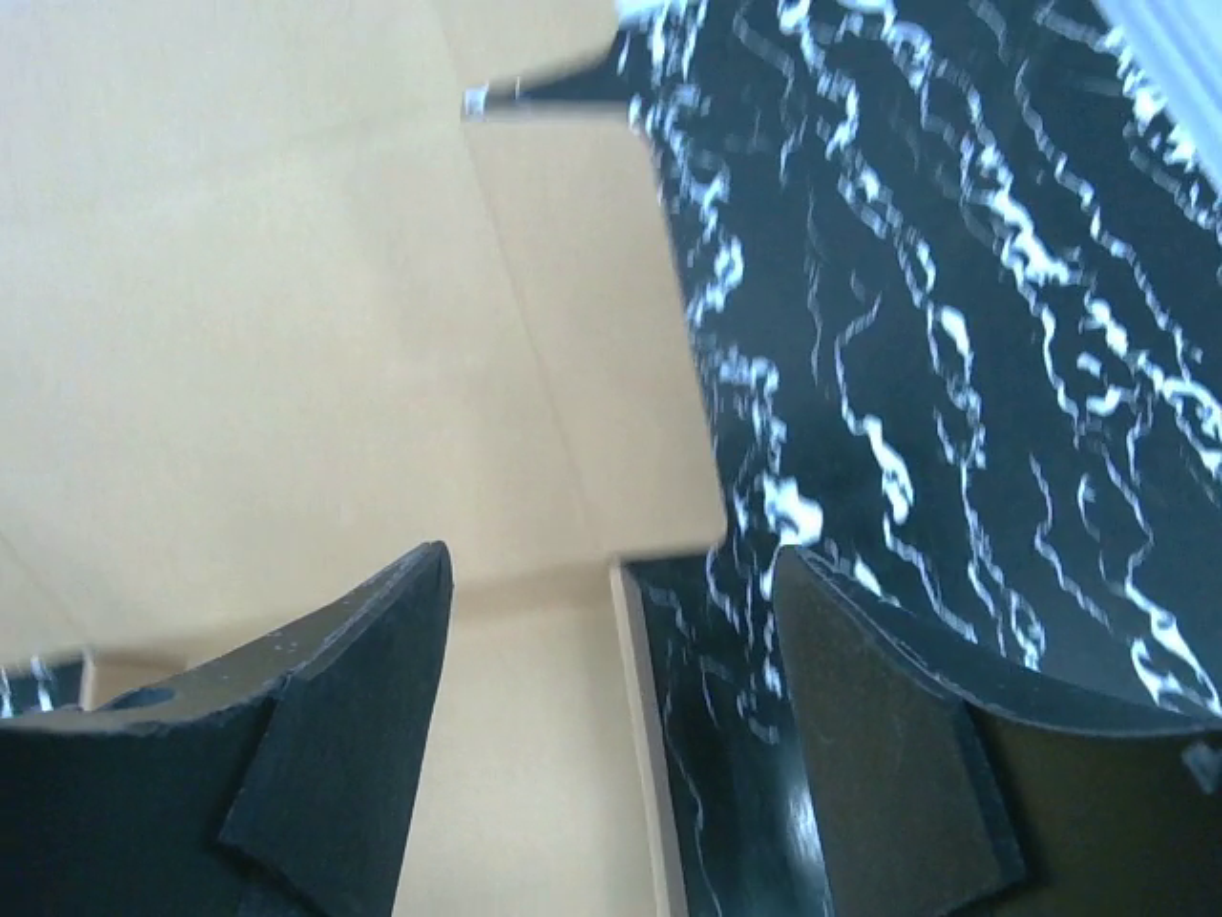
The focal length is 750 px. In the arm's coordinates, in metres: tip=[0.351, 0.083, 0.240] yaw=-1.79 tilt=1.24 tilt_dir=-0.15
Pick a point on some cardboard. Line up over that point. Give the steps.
Cardboard: pixel (329, 325)
Going straight down, the gripper lands at: (720, 672)
Error right in the image ≈ -0.115 m
Error up in the image ≈ 0.106 m
Image right, in the arm's axes = (cos(yaw), sin(yaw)) = (cos(-1.79), sin(-1.79)) = (-0.217, -0.976)
Image up, in the arm's axes = (-sin(yaw), cos(yaw)) = (0.976, -0.217)
Move = error right × image right + error up × image up = -0.115 × (-0.217, -0.976) + 0.106 × (0.976, -0.217) = (0.128, 0.089) m
Target = tip + move = (0.351, 0.083) + (0.128, 0.089) = (0.479, 0.172) m
Distance to move = √(0.128² + 0.089²) = 0.156 m
Lined up already (within 0.02 m)? 0.156 ≥ 0.02, so no
